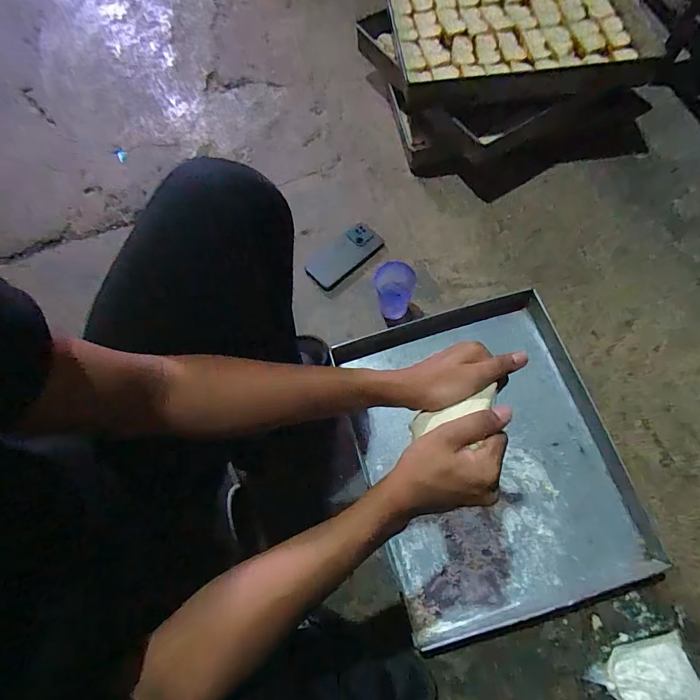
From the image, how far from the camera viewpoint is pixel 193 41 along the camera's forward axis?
125.4cm

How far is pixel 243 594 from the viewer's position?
0.330 meters

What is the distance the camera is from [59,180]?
104.9cm

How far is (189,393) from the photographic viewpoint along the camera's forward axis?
1.228 feet

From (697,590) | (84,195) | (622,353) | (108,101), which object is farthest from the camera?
(108,101)

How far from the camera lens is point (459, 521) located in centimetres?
67.0

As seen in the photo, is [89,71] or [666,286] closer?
[666,286]

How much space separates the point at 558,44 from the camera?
2.906ft

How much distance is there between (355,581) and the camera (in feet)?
2.116

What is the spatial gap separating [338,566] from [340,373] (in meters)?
0.179

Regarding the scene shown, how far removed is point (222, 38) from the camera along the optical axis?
1260 mm

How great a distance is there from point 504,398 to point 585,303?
0.920 ft

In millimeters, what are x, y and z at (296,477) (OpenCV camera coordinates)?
(-97, 237, 734)

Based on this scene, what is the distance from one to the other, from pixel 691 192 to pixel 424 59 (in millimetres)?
660

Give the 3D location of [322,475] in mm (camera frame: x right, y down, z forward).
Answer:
(-49, 235, 735)

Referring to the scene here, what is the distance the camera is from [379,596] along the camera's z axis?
24.93 inches

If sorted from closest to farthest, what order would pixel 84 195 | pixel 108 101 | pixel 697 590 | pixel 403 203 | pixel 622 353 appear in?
pixel 697 590, pixel 622 353, pixel 403 203, pixel 84 195, pixel 108 101

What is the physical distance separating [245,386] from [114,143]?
1.039 meters

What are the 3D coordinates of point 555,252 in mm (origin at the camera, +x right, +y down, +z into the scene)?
(443, -206, 858)

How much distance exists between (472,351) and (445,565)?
0.432 meters

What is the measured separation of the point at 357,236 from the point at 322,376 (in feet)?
1.860

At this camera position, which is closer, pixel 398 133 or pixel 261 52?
pixel 398 133

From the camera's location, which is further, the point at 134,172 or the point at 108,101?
the point at 108,101
